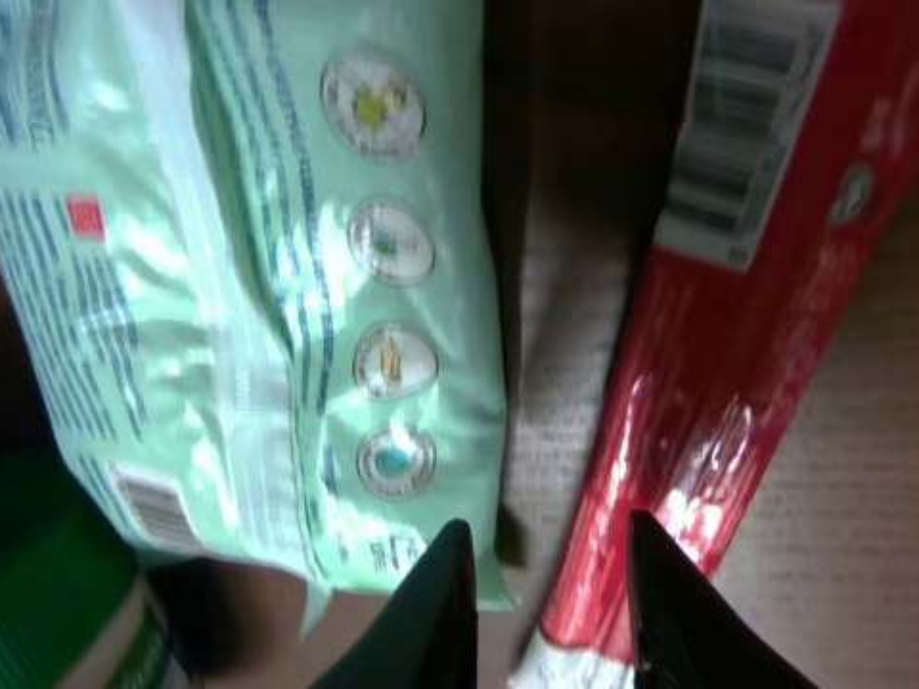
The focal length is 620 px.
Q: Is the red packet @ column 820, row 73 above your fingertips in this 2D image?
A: Yes.
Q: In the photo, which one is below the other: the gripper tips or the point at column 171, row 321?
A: The gripper tips.
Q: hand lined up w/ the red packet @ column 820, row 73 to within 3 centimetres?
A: No.
